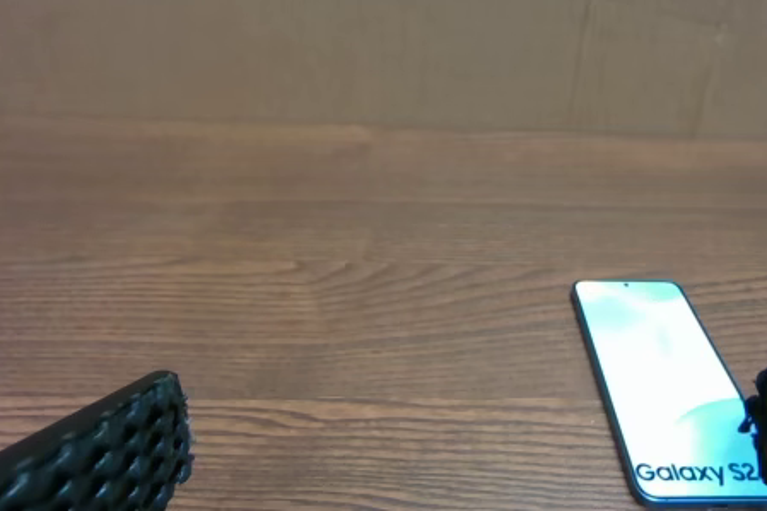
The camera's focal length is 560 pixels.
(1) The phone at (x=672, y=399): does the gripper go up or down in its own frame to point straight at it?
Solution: You'd move down.
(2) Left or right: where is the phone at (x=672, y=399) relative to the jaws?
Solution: I'd say right.
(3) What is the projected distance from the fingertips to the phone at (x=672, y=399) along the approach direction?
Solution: 15.3 centimeters ahead.
